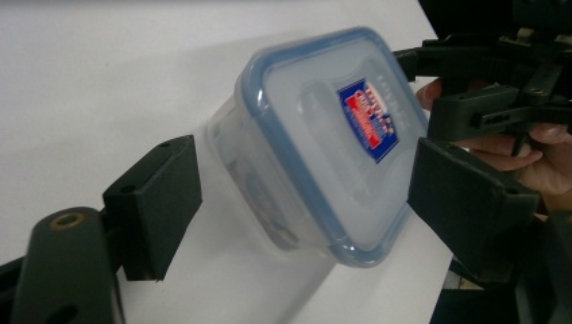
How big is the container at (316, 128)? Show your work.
Physical span ≈ 9.2 cm
Opposite edges: (269, 48), (392, 244)
Span in pixels = √((392 - 269)² + (244 - 48)²) = 231 px
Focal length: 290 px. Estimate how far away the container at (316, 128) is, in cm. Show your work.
Distance from the camera = focal length · physical span / span in pixels = 290 · 9.2 / 231 = 11.5 cm
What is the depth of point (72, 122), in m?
0.11
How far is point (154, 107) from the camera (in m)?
0.13
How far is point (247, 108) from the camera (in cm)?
10.0
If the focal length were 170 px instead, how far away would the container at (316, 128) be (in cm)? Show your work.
Distance from the camera = focal length · physical span / span in pixels = 170 · 9.2 / 231 = 6.8 cm
